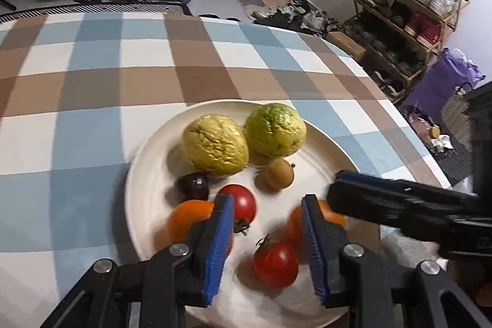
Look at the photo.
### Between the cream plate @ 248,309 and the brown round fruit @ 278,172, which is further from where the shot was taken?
Looking at the brown round fruit @ 278,172 and the cream plate @ 248,309, the one further back is the brown round fruit.

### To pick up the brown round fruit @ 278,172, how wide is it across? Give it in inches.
The real width of the brown round fruit @ 278,172 is roughly 1.0in.

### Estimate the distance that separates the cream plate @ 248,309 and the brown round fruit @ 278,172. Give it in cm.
Taking depth into account, the cream plate @ 248,309 and the brown round fruit @ 278,172 are 10.7cm apart.

